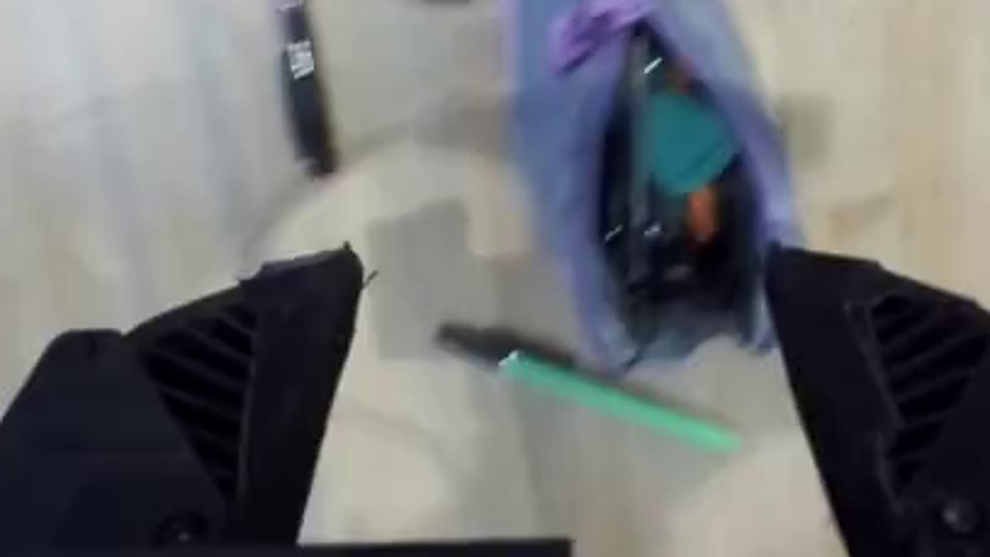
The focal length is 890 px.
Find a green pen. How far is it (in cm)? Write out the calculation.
Position in the image: (495, 346)
Endpoints: (441, 326), (736, 447)
Size in the image = √((736 - 441)² + (447 - 326)²) = 319 px
Actual size ≈ 14.7 cm
Depth = focal length · actual size / size in the image = 890 · 14.7 / 319 = 41.0 cm
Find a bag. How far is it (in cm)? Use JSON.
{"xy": [648, 137], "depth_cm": 35.4}
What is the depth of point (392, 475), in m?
0.413
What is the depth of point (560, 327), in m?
0.403
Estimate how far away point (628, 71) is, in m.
0.309
